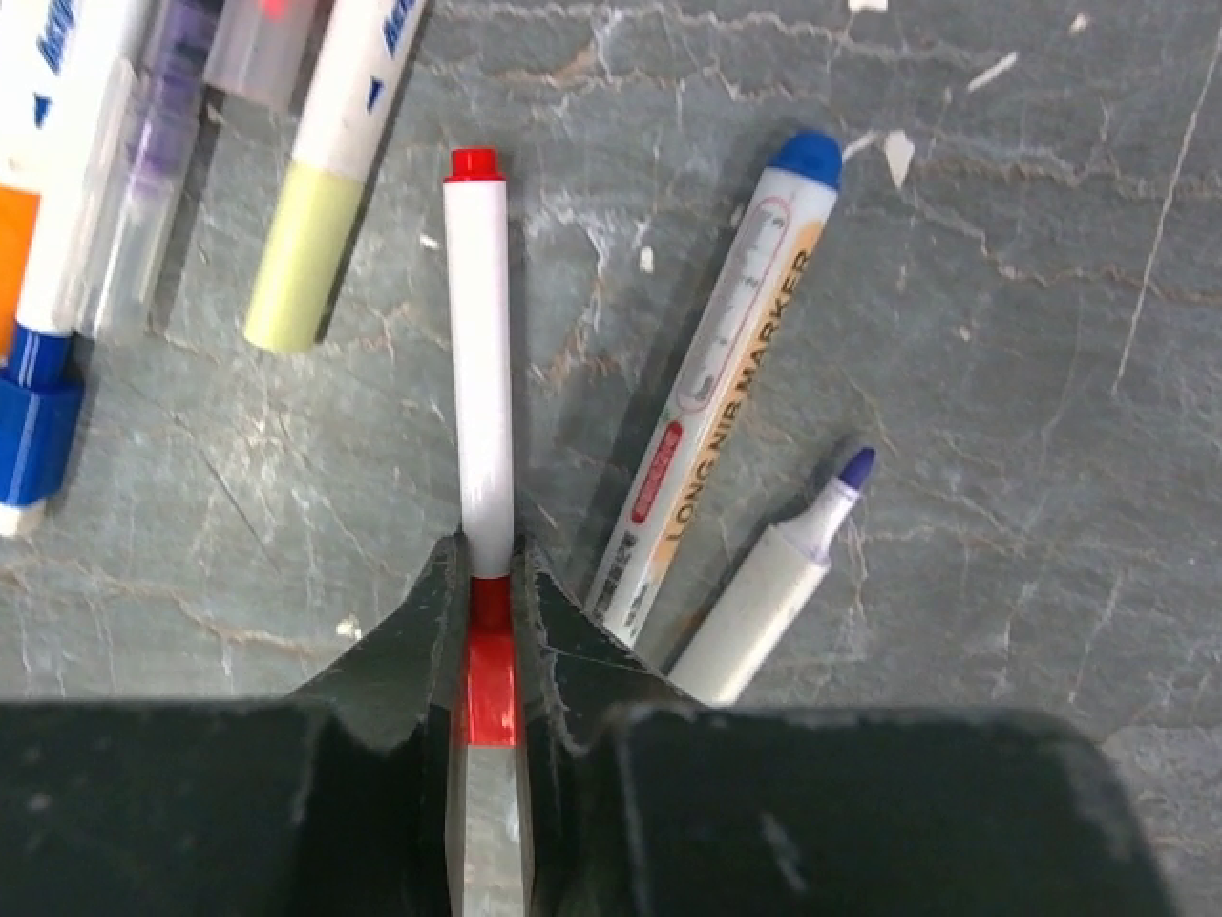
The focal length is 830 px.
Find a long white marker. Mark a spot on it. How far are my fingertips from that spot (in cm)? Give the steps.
Where the fingertips would meet: pixel (493, 554), depth ~ 15.0 cm
Long white marker: pixel (795, 195), depth ~ 12.2 cm
Ahead = object depth - fingertip depth = 12.2 - 15.0 = -2.8 cm
Right of the fingertips ~ 4.5 cm
Down from the fingertips ~ -5.6 cm
Total distance = sqrt(ahead**2 + right**2 + down**2) = sqrt((-2.8)**2 + 4.5**2 + (-5.6)**2) = 7.7 cm
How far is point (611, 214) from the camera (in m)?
0.137
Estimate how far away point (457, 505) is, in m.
0.153
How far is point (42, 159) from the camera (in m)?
0.134
